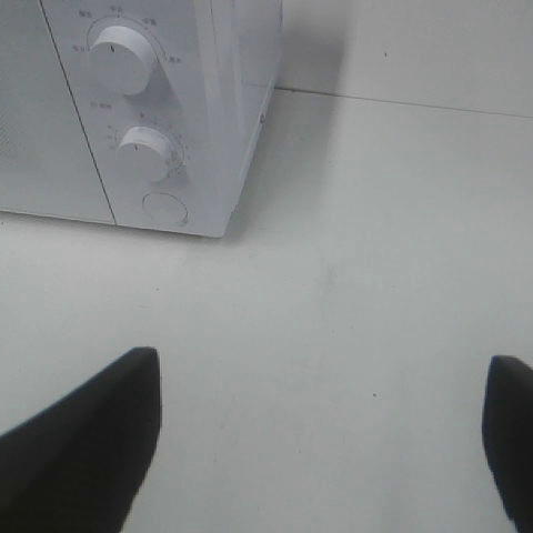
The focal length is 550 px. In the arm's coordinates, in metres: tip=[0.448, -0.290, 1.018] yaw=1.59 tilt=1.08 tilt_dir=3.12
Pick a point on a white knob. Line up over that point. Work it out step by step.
White knob: at (122, 56)
Where the gripper would land: below the image
Offset right in the image ≈ -0.110 m
Offset up in the image ≈ 0.240 m
Image right, in the arm's axes = (cos(yaw), sin(yaw)) = (cos(1.59), sin(1.59)) = (-0.019, 1.000)
Image up, in the arm's axes = (-sin(yaw), cos(yaw)) = (-1.000, -0.019)
Move = offset right · image right + offset up · image up = -0.110 · (-0.019, 1.000) + 0.240 · (-1.000, -0.019) = (-0.238, -0.115) m
Goal = tip + move = (0.448, -0.290) + (-0.238, -0.115) = (0.210, -0.405) m
Length of the move = √((-0.238)² + (-0.115)²) = 0.264 m
Lined up already (within 0.02 m)? 0.264 ≥ 0.02, so no
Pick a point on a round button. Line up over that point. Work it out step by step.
Round button: at (164, 208)
Where the gripper would land: below the image
Offset right in the image ≈ -0.109 m
Offset up in the image ≈ 0.257 m
Image right, in the arm's axes = (cos(yaw), sin(yaw)) = (cos(1.59), sin(1.59)) = (-0.019, 1.000)
Image up, in the arm's axes = (-sin(yaw), cos(yaw)) = (-1.000, -0.019)
Move = offset right · image right + offset up · image up = -0.109 · (-0.019, 1.000) + 0.257 · (-1.000, -0.019) = (-0.255, -0.114) m
Goal = tip + move = (0.448, -0.290) + (-0.255, -0.114) = (0.193, -0.404) m
Length of the move = √((-0.255)² + (-0.114)²) = 0.279 m
Lined up already (within 0.02 m)? 0.279 ≥ 0.02, so no
